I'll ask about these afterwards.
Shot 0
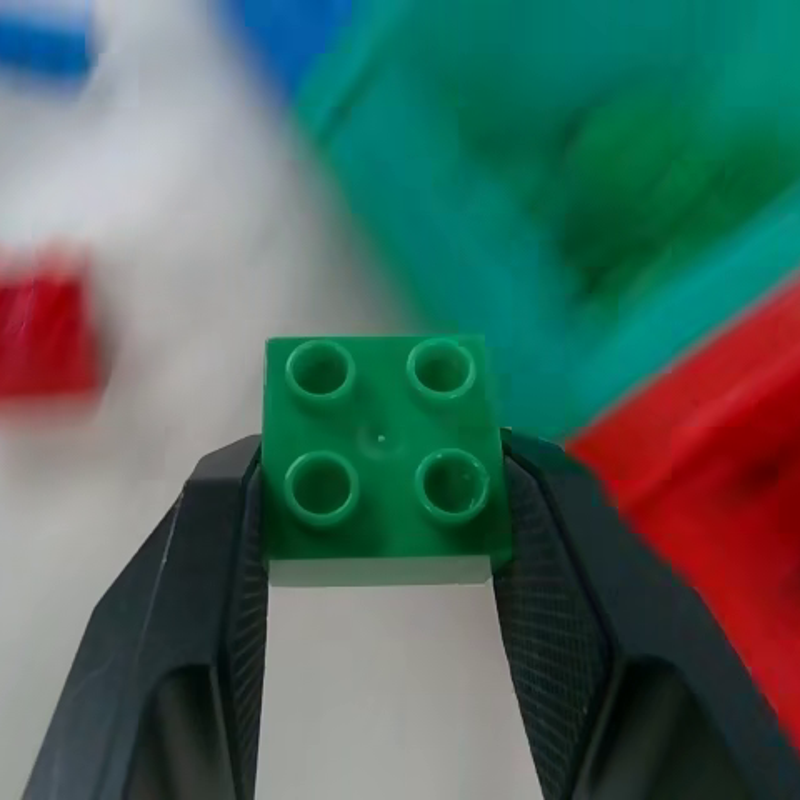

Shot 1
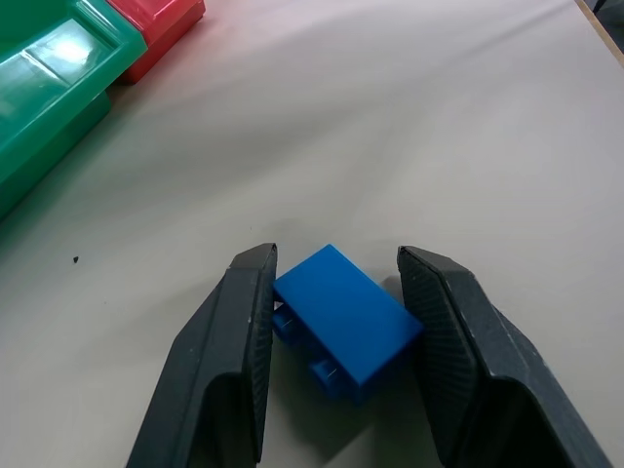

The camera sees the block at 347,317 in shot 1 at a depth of 0.087 m.
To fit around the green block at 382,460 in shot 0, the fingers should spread 0.032 m.
